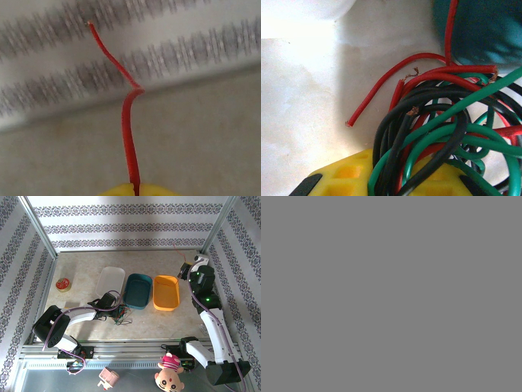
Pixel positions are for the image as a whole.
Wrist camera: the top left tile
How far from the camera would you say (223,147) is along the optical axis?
493 millimetres

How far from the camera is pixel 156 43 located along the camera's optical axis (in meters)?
0.572

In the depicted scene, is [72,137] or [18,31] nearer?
[18,31]

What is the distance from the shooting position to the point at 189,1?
0.516 meters

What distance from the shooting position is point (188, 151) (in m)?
0.510

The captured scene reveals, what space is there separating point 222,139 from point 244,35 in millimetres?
206

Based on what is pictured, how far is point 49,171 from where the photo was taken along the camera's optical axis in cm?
57.9

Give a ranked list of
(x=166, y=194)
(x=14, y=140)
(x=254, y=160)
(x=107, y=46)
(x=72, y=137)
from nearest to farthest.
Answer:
(x=166, y=194), (x=254, y=160), (x=107, y=46), (x=72, y=137), (x=14, y=140)

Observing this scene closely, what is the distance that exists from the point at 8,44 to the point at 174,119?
0.349 metres

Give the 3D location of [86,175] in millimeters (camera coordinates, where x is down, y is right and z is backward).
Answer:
(138, -79, -544)

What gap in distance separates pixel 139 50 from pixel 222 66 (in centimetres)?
17.1

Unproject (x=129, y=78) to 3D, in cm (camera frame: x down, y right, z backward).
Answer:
(-3.9, -0.1, -61.4)

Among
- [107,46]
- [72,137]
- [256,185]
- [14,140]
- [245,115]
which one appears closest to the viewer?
[256,185]

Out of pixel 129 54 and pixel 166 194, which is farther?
pixel 129 54

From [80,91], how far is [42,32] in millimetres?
154

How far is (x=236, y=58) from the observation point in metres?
0.592

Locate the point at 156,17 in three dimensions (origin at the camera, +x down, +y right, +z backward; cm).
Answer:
(-14.5, 4.7, -53.7)

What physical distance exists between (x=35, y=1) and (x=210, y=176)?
0.413 metres

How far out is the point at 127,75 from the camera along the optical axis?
1.998 ft

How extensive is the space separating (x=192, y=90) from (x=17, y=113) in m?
0.398

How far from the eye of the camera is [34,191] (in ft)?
1.820

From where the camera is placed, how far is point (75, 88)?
64.4 centimetres

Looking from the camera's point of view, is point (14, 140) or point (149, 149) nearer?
point (149, 149)
